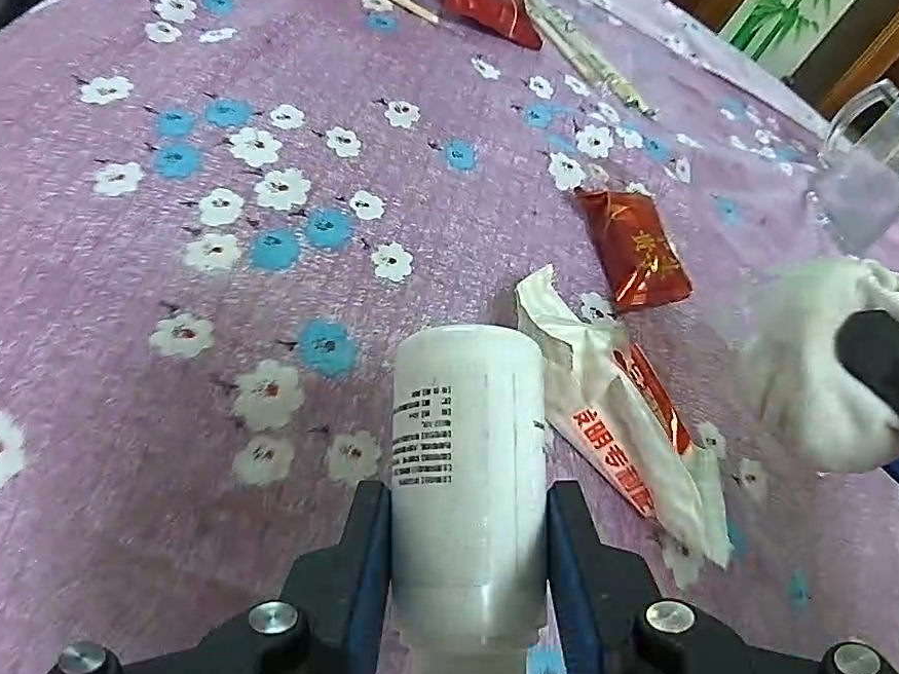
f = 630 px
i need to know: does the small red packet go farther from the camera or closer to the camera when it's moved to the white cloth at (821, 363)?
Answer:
Closer
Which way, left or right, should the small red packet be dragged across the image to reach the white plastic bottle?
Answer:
Left
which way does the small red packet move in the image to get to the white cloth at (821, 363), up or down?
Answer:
Down
